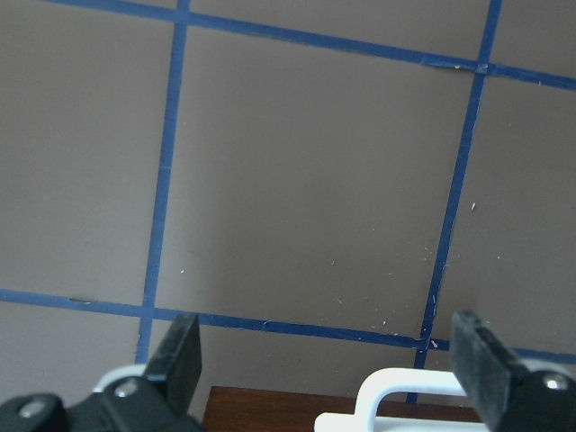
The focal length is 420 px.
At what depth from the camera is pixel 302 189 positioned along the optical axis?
0.35m

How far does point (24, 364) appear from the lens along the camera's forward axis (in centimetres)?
34.8

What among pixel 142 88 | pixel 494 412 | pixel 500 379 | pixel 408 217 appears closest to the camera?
pixel 494 412

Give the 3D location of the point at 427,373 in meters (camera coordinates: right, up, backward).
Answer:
(0.072, -0.087, -0.229)

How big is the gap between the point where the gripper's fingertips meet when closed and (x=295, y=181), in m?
0.20

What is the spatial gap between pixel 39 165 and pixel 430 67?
0.32 metres

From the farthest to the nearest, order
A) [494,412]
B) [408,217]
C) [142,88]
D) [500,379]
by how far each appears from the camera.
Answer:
1. [408,217]
2. [142,88]
3. [500,379]
4. [494,412]

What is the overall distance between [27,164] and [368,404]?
0.997ft

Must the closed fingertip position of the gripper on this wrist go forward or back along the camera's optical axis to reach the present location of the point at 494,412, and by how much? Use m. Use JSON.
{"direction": "back", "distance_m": 0.081}

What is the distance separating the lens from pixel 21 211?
1.090 feet

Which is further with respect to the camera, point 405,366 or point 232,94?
point 405,366

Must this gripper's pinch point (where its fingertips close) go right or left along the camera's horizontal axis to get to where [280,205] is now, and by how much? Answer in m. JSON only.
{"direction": "left", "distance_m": 0.024}

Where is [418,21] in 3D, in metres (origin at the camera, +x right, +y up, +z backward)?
(0.098, 0.154, -0.334)

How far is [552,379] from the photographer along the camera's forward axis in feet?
0.31

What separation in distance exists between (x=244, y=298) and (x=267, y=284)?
0.074ft

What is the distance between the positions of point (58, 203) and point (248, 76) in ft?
0.59

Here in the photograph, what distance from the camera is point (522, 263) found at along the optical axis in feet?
1.20

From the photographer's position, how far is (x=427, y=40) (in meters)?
0.34

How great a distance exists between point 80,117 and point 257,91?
0.456ft

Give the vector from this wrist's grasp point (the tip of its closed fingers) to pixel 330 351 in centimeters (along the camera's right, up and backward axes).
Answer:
(1.9, -8.0, -20.6)

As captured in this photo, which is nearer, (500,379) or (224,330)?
(500,379)

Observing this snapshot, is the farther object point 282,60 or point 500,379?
point 282,60

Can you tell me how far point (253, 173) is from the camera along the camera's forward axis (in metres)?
0.34

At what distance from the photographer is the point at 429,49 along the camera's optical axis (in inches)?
13.31

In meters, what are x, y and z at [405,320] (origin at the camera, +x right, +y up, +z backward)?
(0.096, -0.092, -0.366)

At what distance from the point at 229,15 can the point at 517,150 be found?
0.853 feet

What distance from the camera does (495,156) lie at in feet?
1.16
